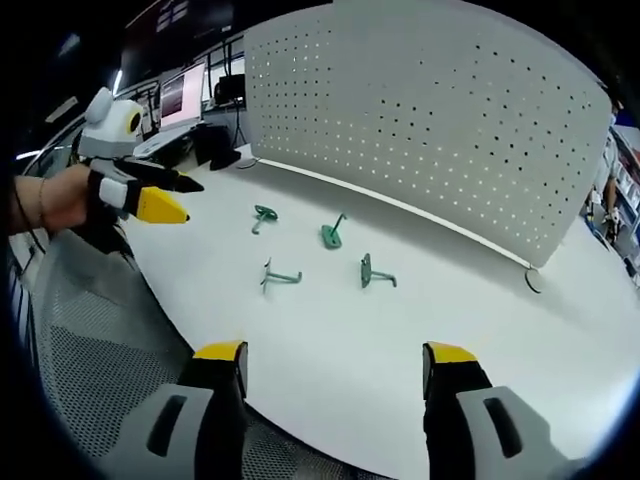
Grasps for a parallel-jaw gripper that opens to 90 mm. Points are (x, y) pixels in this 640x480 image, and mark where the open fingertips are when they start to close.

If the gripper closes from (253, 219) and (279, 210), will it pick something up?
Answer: Yes

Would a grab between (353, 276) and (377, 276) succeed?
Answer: Yes

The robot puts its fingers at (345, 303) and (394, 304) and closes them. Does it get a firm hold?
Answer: No

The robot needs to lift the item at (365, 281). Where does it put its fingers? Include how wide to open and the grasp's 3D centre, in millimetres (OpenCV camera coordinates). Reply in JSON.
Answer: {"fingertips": [[353, 273], [377, 274]], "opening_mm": 29, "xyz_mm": [40, 34, 250]}

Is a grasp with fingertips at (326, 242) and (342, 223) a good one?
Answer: Yes

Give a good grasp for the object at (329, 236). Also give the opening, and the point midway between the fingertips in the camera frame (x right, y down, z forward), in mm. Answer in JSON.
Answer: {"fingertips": [[319, 234], [353, 232]], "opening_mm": 48, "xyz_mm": [6, -17, 295]}

